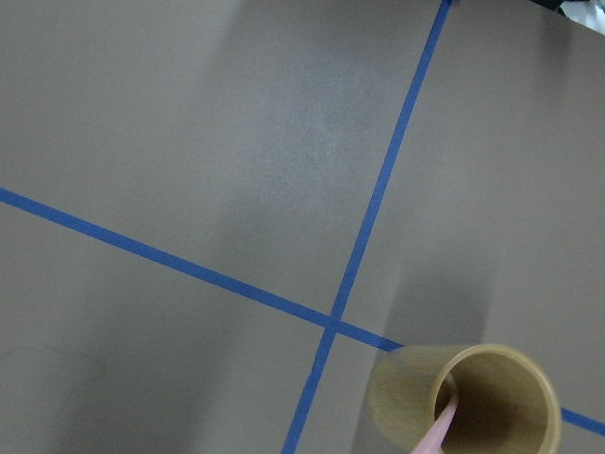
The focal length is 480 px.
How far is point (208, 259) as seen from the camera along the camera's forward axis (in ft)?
1.29

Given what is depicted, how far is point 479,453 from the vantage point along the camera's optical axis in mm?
318

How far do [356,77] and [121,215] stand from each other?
0.25m

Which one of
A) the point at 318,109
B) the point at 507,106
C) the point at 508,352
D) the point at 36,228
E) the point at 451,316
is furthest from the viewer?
the point at 507,106

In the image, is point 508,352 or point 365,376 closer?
point 508,352

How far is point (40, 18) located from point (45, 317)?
0.26 m

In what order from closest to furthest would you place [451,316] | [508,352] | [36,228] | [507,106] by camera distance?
[508,352] → [36,228] → [451,316] → [507,106]

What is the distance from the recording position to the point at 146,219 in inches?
15.51

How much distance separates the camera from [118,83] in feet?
1.37

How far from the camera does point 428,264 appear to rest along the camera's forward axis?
0.42 m

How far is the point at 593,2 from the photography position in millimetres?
639

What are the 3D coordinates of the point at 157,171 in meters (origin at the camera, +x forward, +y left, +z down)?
(0.405, 0.122, -0.047)

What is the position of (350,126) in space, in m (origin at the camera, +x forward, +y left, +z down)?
(0.443, -0.045, -0.093)

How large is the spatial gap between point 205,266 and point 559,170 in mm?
350

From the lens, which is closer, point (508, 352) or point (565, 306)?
point (508, 352)

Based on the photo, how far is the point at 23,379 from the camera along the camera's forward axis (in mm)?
353

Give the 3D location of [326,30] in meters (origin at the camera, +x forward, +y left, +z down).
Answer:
(0.463, -0.024, -0.191)

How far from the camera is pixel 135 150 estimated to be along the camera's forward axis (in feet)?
1.33

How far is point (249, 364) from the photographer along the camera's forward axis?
379mm

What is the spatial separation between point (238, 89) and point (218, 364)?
23.9 cm

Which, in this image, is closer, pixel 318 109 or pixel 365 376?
pixel 365 376

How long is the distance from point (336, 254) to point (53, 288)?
0.739 feet

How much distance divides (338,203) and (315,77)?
0.12 meters
